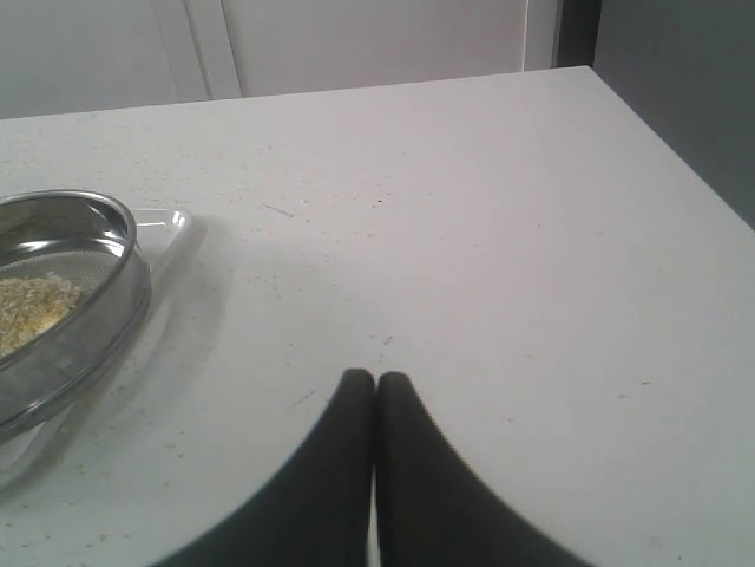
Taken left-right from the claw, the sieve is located 22.7 cm left.
